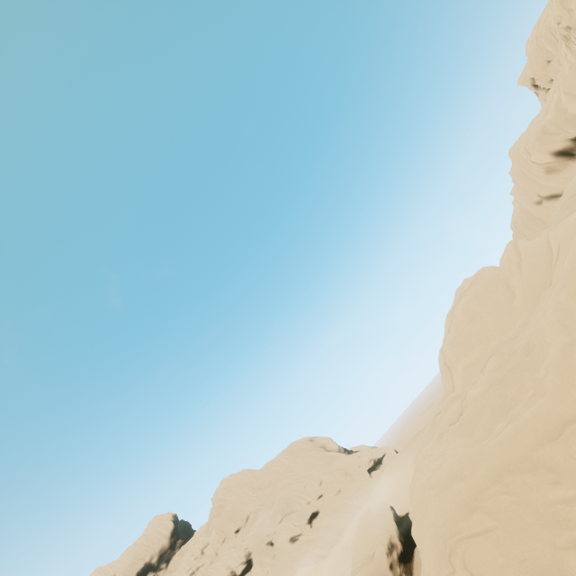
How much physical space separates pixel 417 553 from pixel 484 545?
28.4 m

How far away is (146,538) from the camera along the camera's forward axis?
7438 centimetres

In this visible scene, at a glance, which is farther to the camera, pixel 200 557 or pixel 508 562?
pixel 200 557

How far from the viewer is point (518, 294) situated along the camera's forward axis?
16.1 m

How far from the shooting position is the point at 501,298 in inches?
673

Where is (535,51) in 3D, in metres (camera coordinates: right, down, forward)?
(26.38, -25.22, 30.75)

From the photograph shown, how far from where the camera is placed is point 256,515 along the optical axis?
62.0 m

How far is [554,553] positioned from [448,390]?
9.81 metres

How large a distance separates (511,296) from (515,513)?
34.8ft

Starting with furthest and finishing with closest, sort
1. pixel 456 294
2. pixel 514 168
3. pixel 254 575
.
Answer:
1. pixel 254 575
2. pixel 514 168
3. pixel 456 294

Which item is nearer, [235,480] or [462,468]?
[462,468]

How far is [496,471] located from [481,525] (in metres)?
2.18

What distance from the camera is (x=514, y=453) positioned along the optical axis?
1248cm

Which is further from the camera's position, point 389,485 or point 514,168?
point 389,485

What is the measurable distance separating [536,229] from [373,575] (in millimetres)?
39968

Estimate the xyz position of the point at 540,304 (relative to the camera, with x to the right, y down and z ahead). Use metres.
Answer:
(12.74, 0.84, 14.54)

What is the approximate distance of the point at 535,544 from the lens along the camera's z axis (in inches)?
405

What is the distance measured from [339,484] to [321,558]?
1224 cm

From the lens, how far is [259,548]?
5659 cm

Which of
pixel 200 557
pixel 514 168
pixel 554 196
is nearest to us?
pixel 554 196

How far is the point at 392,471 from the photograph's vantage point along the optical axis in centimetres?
5094

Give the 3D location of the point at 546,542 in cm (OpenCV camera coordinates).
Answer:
(908, 892, 1011)

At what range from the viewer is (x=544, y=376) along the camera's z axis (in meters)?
12.9
